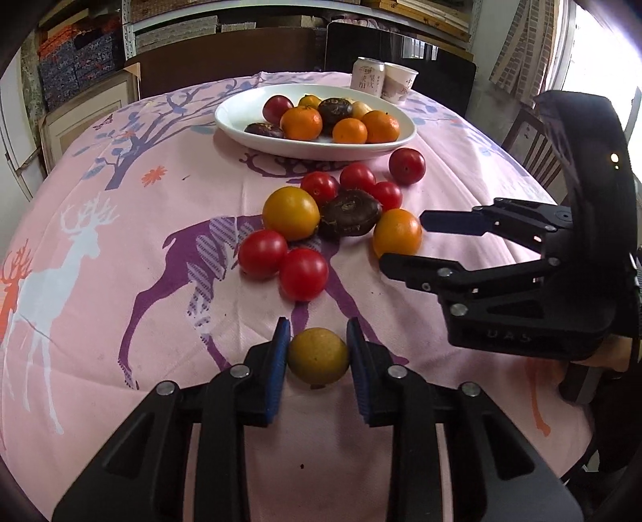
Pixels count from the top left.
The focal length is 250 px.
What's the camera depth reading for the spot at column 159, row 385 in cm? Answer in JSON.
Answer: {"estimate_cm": 6.5}
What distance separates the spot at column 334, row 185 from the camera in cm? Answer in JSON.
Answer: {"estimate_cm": 18.4}
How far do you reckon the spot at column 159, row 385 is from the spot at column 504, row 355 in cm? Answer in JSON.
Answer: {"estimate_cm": 20.0}
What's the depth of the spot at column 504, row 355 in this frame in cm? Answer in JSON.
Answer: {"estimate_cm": 13.0}
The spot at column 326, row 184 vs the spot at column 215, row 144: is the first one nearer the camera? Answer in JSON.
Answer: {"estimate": true}
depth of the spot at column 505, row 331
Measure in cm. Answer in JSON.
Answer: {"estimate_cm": 7.5}
